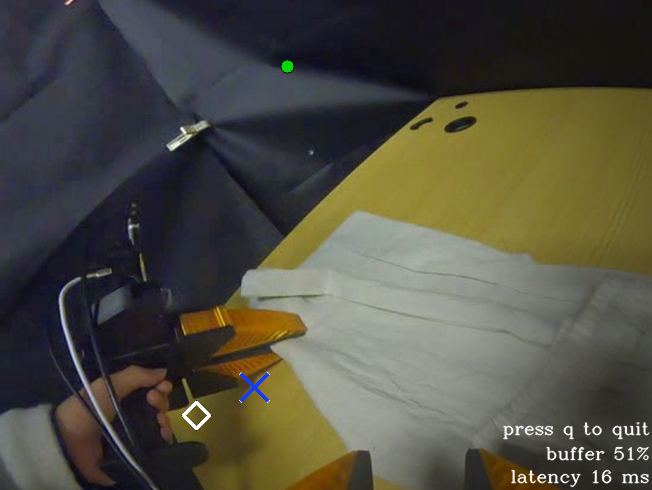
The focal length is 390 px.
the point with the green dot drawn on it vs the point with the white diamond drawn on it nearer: point with the white diamond drawn on it
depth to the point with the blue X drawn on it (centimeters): 39
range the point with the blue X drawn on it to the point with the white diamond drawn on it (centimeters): 12
